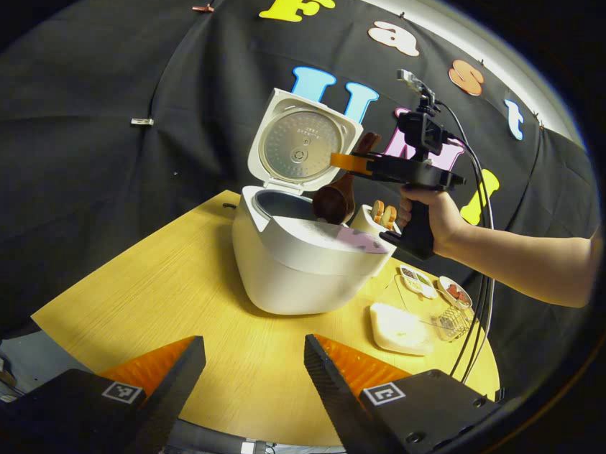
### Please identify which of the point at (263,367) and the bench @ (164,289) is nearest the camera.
The point at (263,367)

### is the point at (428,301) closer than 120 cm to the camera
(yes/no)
Yes

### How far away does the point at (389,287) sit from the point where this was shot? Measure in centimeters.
Around 63.8 cm

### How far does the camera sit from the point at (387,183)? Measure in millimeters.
Around 859 mm

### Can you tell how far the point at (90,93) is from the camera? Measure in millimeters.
Around 328 mm

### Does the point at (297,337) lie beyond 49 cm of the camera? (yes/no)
No

